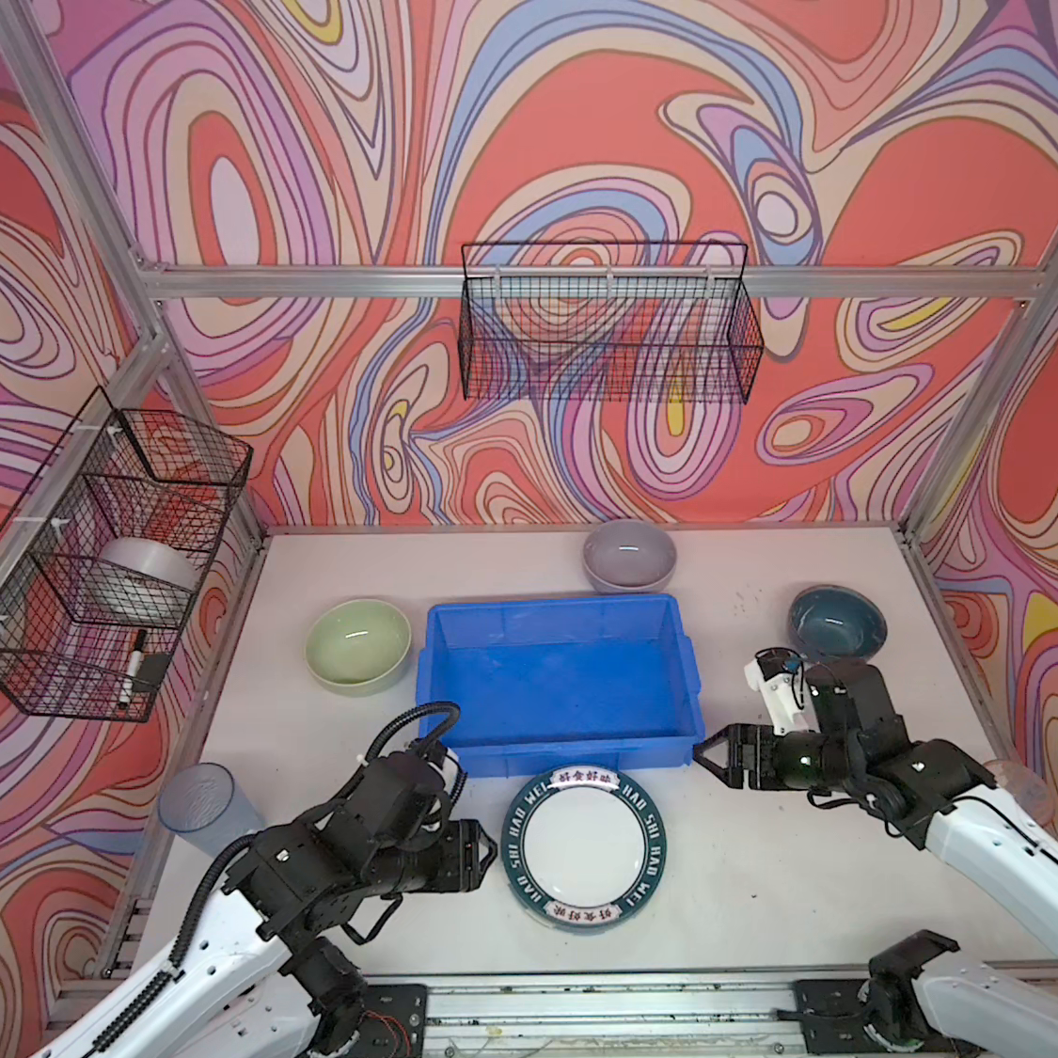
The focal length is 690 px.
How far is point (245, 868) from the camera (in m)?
0.513
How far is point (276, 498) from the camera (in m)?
1.224
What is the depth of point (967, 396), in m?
1.090
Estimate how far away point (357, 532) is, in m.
1.278
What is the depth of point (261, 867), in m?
0.514
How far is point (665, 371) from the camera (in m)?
1.064
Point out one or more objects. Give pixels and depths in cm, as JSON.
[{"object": "grey purple bowl", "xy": [632, 556], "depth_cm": 115.8}, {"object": "green bowl", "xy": [354, 646], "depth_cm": 105.3}, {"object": "dark blue bowl", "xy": [823, 617], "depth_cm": 107.5}]
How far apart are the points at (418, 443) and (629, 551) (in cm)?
39.7
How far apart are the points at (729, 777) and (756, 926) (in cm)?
25.1
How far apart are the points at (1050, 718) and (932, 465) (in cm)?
48.2
